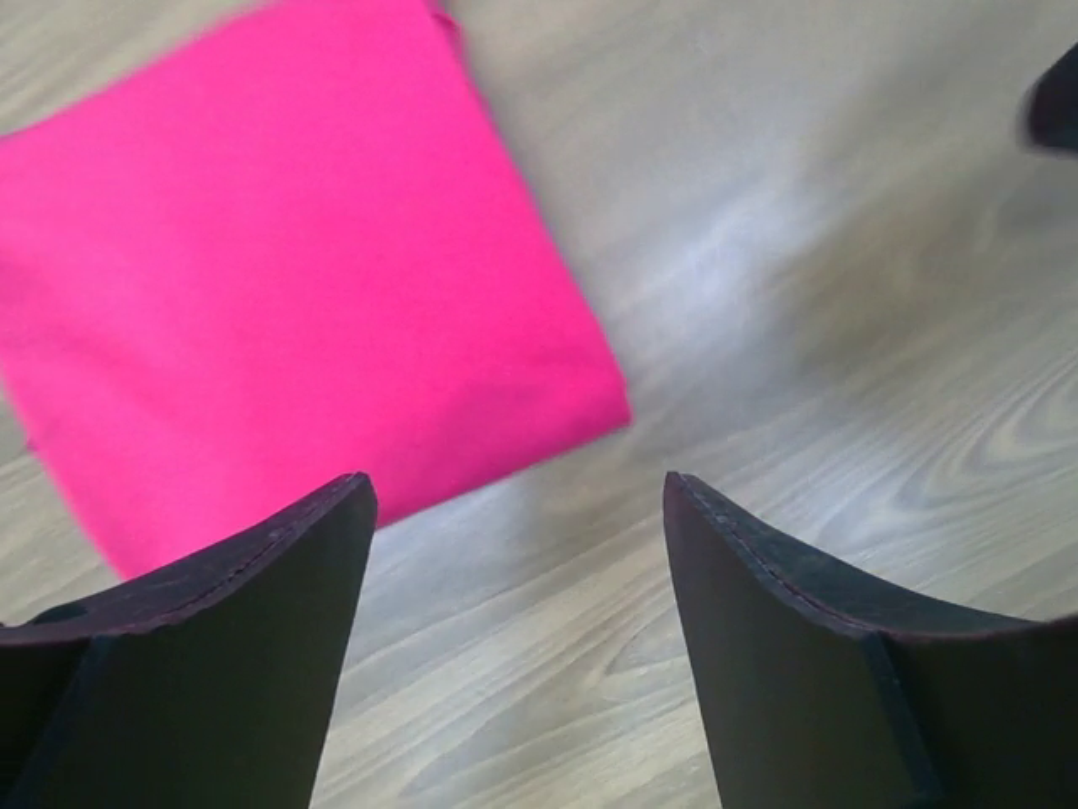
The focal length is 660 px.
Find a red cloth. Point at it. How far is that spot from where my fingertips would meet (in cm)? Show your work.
Where the fingertips would meet: pixel (517, 486), depth ≈ 14.9 cm
Red cloth: pixel (282, 273), depth ≈ 24.7 cm
Forward = object depth − fingertip depth = 24.7 − 14.9 = 9.8 cm
Right of the fingertips ≈ -9.3 cm
Down from the fingertips ≈ -6.9 cm
Distance = √(forward² + right² + down²) = √(9.8² + (-9.3)² + (-6.9)²) = 15.2 cm
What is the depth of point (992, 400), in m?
0.242
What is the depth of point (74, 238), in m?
0.254
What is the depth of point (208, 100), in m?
0.255
